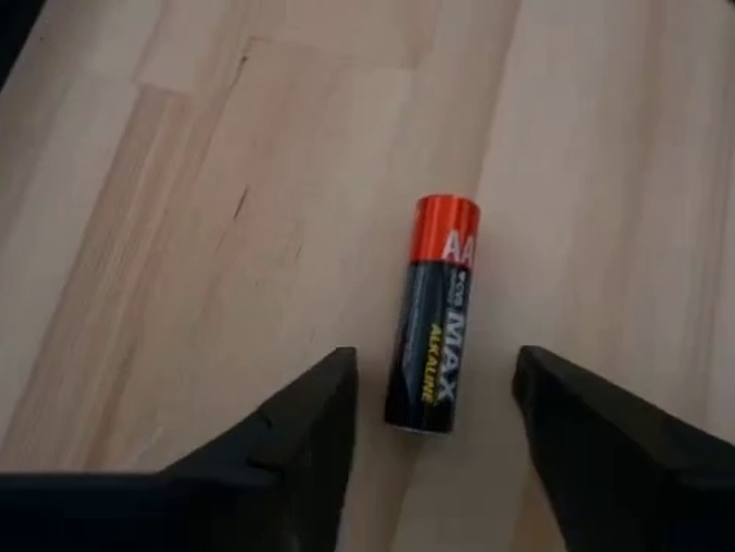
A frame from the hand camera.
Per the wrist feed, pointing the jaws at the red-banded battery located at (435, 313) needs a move up.
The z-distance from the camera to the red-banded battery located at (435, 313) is 9.6 centimeters.
